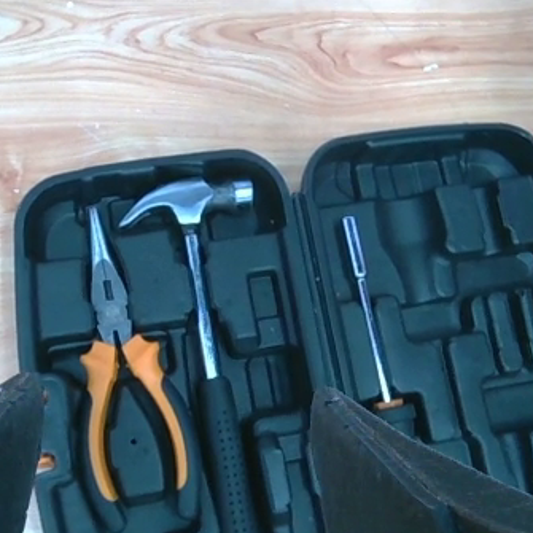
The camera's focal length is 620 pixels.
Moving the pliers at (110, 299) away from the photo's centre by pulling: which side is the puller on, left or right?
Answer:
Left.
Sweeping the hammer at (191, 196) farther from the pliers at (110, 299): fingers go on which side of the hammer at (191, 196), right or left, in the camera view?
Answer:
Left.
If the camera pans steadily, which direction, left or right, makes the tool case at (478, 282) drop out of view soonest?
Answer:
Left.
